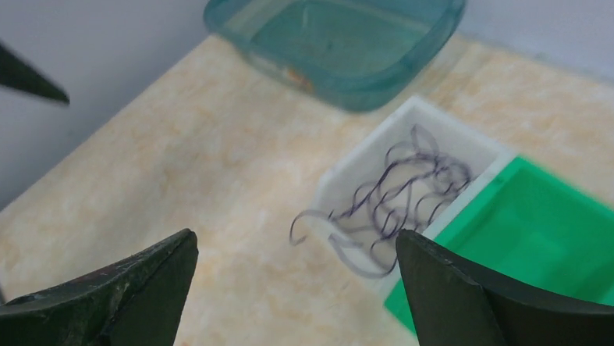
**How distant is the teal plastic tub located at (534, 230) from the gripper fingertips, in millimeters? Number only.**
305

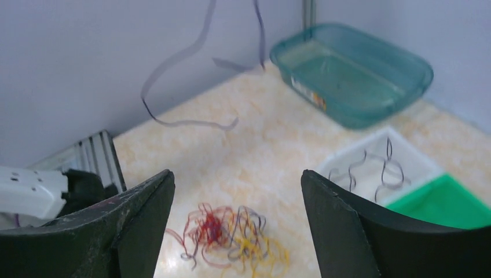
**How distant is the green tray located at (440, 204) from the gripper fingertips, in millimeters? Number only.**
433

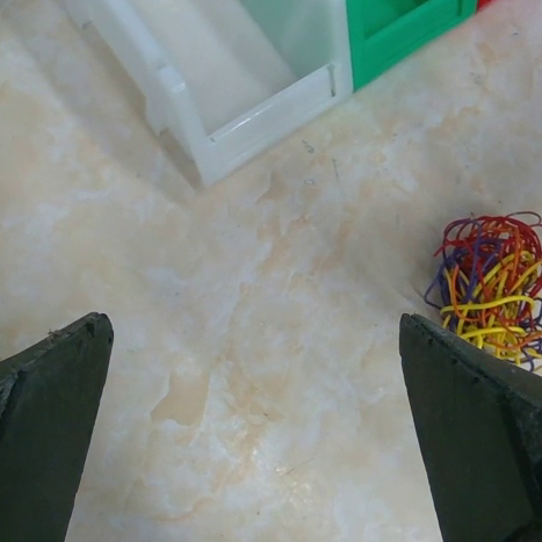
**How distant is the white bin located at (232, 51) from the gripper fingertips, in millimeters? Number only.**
262

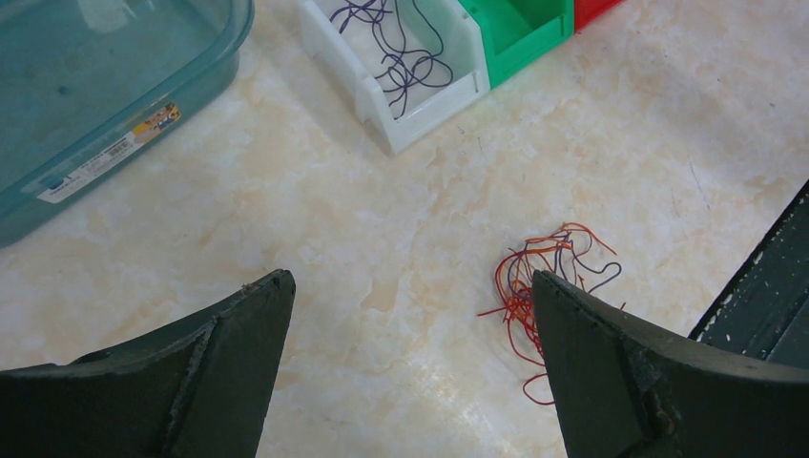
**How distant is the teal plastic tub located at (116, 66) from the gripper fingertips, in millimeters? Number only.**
422

